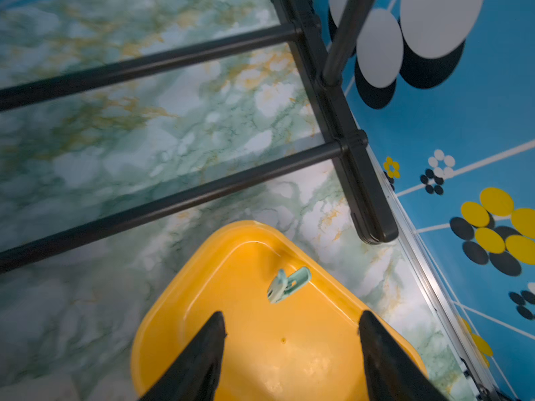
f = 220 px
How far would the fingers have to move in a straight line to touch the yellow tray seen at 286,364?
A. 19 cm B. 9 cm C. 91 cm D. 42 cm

A

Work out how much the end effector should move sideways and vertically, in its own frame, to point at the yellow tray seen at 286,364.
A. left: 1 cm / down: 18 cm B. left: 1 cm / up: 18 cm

A

